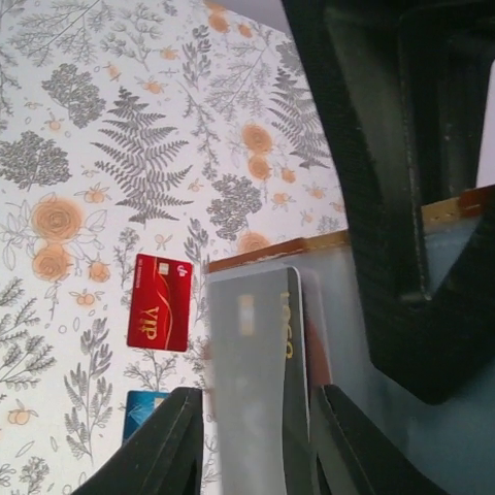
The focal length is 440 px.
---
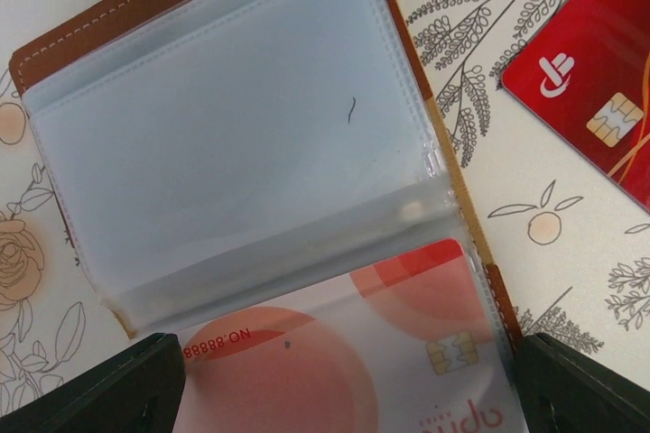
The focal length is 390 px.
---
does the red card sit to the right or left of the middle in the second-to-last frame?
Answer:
left
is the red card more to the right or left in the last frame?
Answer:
right
